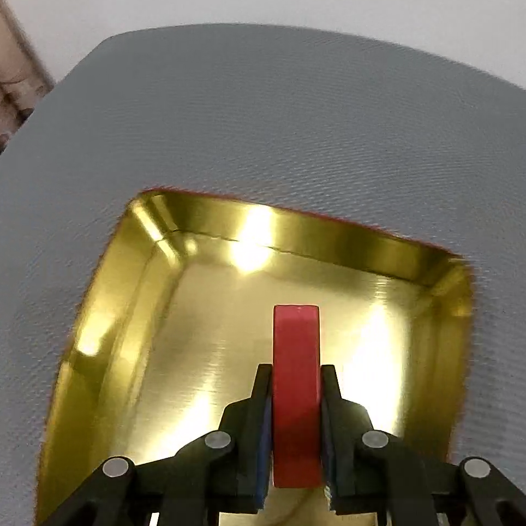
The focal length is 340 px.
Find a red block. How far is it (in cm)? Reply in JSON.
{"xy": [294, 323], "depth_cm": 11.1}
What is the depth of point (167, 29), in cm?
37.5
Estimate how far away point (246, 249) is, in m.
0.241
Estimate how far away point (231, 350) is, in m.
0.219
